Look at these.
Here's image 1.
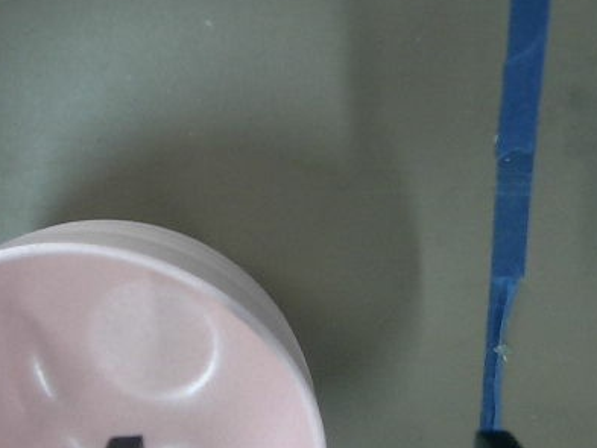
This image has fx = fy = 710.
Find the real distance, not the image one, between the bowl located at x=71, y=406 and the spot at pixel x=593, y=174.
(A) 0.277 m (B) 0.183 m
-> (B)
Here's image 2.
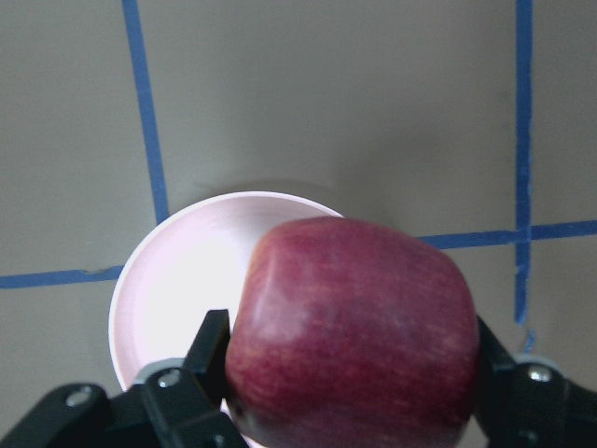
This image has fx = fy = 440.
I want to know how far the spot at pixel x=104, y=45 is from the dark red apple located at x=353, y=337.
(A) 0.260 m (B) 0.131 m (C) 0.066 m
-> (A)
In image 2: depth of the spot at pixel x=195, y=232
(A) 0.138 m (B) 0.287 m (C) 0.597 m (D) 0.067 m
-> (B)
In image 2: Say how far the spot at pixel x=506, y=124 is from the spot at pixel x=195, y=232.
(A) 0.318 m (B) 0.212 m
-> (B)
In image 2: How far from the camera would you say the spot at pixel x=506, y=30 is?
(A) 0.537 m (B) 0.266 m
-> (B)
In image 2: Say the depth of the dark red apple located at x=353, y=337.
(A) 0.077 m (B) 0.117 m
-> (B)
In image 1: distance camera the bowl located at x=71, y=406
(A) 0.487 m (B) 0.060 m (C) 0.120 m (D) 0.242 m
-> (D)
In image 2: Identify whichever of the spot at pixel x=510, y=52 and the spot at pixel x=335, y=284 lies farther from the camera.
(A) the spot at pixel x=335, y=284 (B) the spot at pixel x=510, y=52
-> (B)
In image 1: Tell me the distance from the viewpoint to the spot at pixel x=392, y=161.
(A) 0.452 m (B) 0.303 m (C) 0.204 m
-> (C)
